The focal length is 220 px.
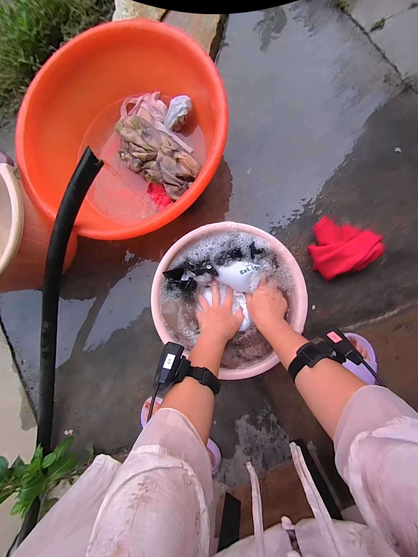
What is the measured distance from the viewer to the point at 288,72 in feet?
2.221

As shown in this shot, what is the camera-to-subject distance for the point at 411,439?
0.203 metres

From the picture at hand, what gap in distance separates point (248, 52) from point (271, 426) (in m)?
1.156

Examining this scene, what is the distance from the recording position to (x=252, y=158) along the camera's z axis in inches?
25.21

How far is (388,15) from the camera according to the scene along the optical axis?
61.5cm

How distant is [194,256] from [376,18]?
0.875m

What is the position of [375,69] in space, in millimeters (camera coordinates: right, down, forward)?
(477, -599, 618)

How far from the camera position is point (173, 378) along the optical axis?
1.079ft

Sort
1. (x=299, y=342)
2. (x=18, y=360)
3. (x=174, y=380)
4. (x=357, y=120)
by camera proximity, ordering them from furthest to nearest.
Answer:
(x=18, y=360)
(x=357, y=120)
(x=299, y=342)
(x=174, y=380)

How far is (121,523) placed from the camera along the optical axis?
187 mm

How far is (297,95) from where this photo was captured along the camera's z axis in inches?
25.65

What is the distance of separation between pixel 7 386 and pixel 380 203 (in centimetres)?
124.2

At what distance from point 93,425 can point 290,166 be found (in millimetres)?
971

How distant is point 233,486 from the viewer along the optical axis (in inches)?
23.03

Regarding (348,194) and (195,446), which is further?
(348,194)

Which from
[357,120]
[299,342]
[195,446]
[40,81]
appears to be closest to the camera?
[195,446]

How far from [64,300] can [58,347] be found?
143mm

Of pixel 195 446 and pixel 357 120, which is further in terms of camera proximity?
pixel 357 120

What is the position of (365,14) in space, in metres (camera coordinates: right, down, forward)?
(0.460, -0.777, 0.633)

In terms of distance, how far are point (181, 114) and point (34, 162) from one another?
1.359 ft

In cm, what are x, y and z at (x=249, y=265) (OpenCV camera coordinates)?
(9.2, -3.0, 49.1)

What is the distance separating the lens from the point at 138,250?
0.679 metres

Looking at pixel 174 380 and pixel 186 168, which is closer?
pixel 174 380
